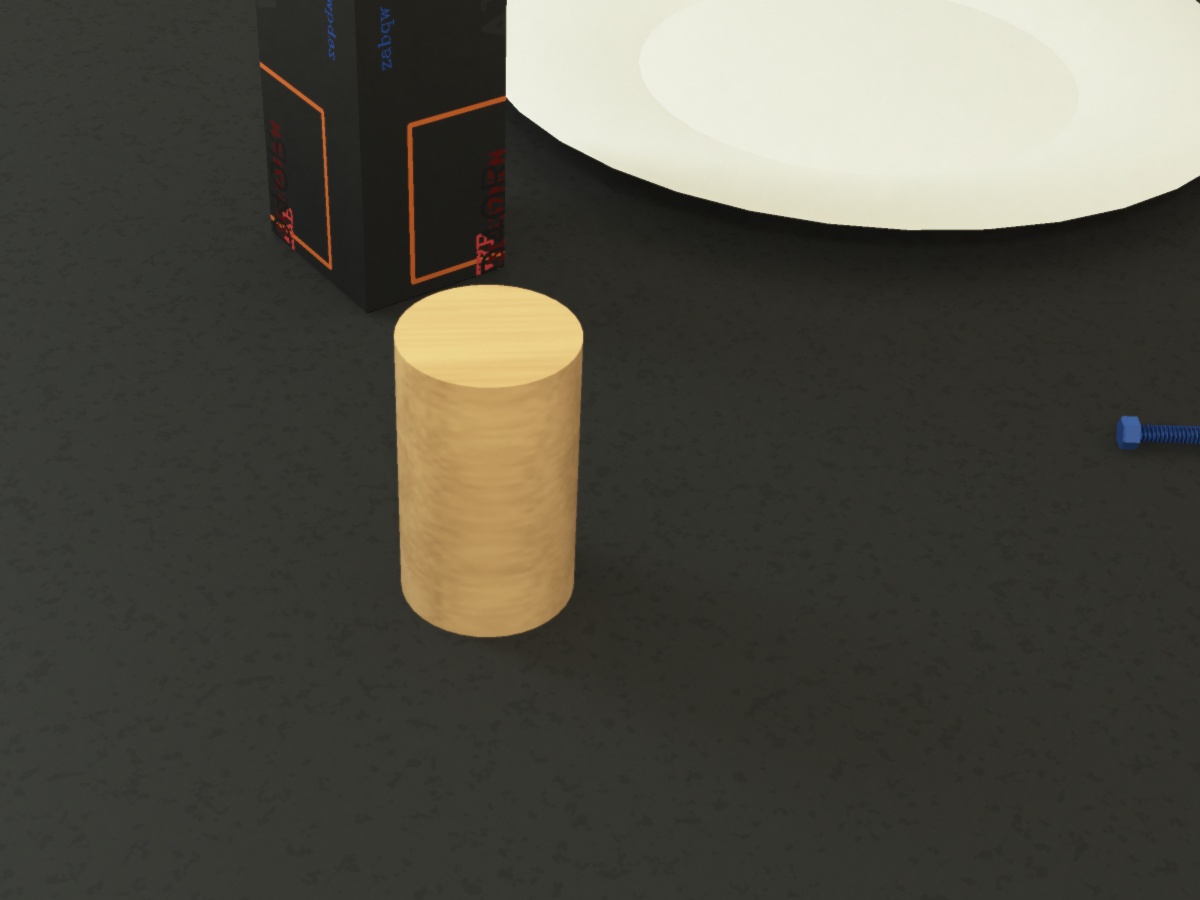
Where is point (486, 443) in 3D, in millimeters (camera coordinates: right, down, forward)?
(-20, -1, 342)

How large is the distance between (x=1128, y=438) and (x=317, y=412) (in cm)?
17.5

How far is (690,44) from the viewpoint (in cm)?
57.5

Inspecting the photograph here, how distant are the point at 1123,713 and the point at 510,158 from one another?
239 millimetres

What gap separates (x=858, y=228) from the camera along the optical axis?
499 mm

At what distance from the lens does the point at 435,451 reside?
1.134 ft

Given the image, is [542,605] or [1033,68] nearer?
[542,605]

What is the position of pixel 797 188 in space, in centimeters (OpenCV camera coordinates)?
(4.9, -6.5, 49.0)

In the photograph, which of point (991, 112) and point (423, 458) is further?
point (991, 112)

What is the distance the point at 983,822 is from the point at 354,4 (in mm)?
211

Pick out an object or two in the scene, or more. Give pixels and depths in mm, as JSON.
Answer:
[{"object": "cylinder", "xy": [488, 457], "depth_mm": 344}]

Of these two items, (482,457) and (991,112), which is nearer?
(482,457)

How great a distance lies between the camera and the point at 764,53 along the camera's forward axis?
572 millimetres

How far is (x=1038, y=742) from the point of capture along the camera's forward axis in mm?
351

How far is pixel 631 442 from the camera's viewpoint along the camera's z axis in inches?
16.55

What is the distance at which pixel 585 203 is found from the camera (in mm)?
504

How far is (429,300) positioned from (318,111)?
104 mm

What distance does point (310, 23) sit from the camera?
1.413 ft
